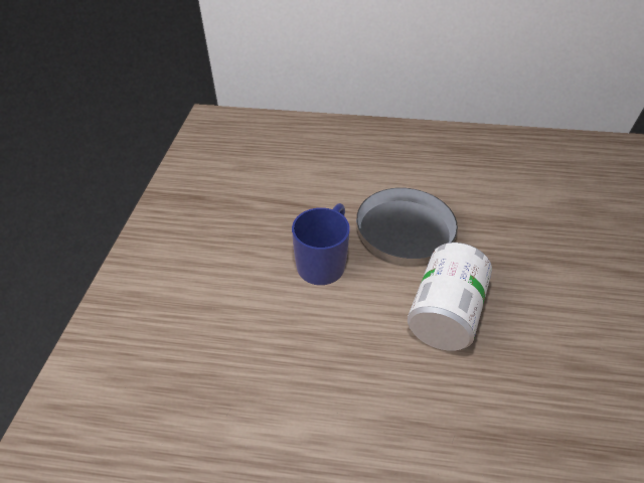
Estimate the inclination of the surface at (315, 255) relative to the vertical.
0°.
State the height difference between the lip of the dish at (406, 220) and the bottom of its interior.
2.1 cm.
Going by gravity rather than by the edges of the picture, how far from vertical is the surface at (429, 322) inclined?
0°.
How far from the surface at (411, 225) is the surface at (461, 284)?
17.6 cm.
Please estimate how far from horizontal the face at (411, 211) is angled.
0°.
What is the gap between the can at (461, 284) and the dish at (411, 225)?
1.0 cm.
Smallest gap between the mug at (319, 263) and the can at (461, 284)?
9.8 cm.
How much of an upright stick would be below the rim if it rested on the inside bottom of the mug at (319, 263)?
7.0 cm.
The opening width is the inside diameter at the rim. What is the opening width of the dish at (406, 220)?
13.6 cm.
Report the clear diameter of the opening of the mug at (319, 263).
6.6 cm.
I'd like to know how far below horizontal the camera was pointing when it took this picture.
47°.
